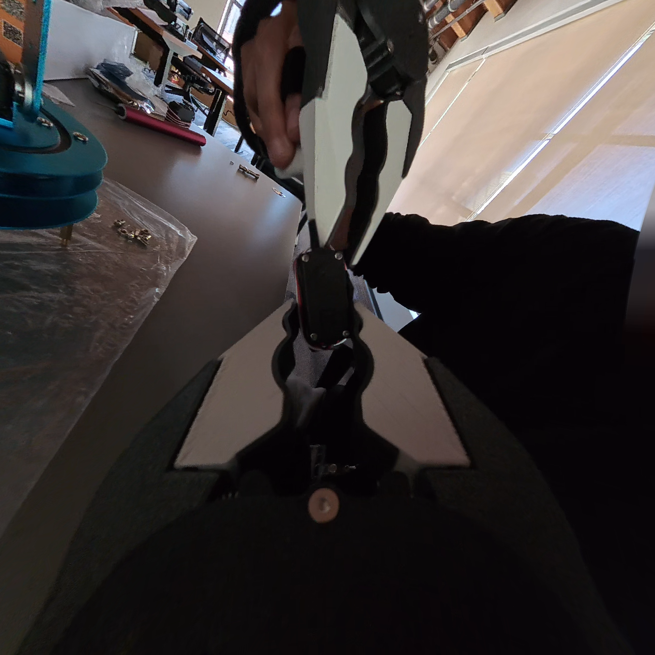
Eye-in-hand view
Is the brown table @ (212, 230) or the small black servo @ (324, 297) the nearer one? The small black servo
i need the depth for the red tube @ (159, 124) About 44.2 centimetres
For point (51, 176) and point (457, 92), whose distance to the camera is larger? Point (457, 92)
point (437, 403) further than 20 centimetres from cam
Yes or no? No
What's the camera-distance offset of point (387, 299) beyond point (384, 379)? About 277.7 centimetres
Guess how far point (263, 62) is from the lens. About 15.9 centimetres
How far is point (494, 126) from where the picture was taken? About 269.9 centimetres
